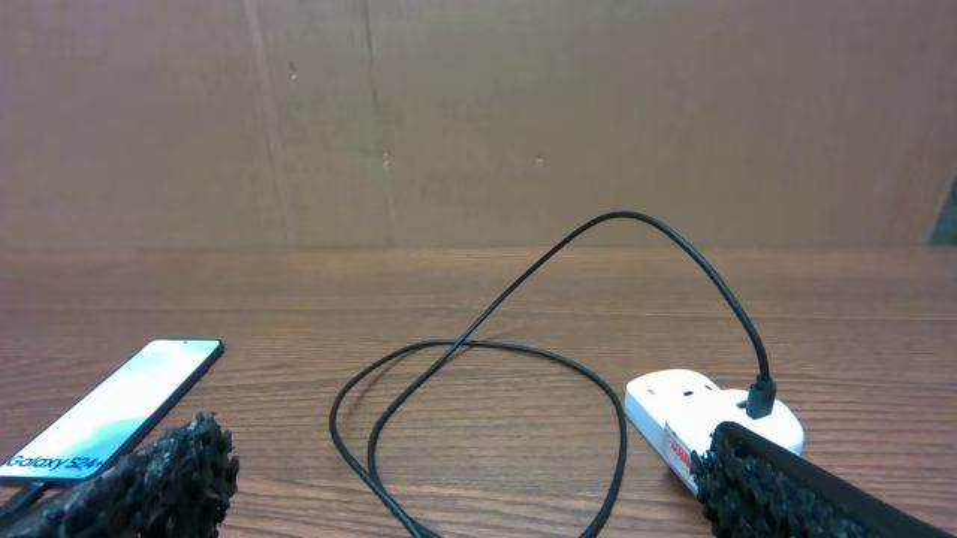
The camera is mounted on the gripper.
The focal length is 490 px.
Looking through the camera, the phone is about 36.1 cm away.
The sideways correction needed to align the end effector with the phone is 27.4 cm to the left.
